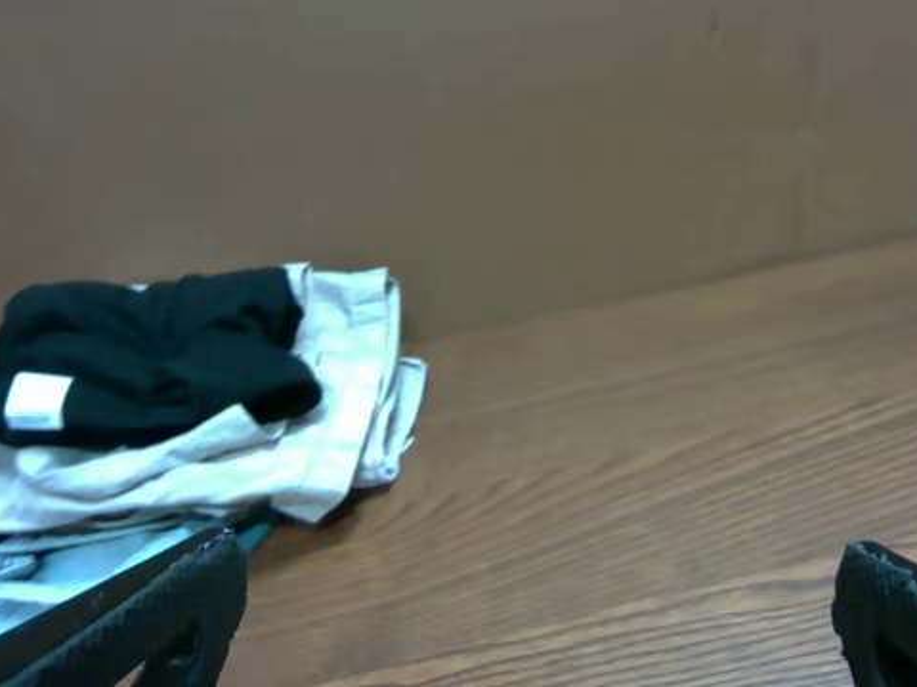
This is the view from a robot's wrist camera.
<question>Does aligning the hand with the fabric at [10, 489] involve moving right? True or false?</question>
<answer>false</answer>
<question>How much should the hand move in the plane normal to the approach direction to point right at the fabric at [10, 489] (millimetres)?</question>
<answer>To line the gripper up with the fabric at [10, 489] in its own frame, it should move 303 millimetres left and 155 millimetres down.</answer>
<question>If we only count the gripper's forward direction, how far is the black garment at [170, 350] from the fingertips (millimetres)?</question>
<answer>Roughly 299 millimetres.</answer>
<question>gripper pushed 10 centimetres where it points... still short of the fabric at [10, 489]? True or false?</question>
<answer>true</answer>
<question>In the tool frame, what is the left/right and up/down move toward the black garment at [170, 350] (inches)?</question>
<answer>Move the gripper 9.9 inches left and 4.4 inches down.</answer>
